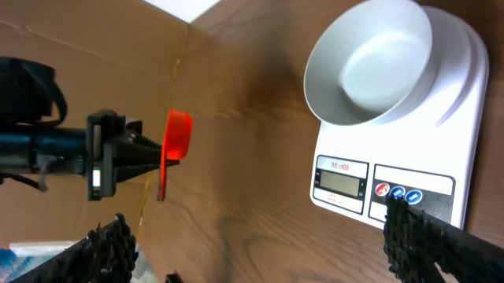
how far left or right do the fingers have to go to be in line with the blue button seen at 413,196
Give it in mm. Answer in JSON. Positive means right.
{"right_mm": 146}
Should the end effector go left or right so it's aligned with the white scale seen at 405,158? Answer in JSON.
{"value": "right"}
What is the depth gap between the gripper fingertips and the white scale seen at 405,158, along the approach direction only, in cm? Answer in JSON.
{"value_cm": 13.7}
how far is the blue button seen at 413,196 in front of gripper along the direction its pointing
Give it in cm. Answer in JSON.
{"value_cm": 11.5}
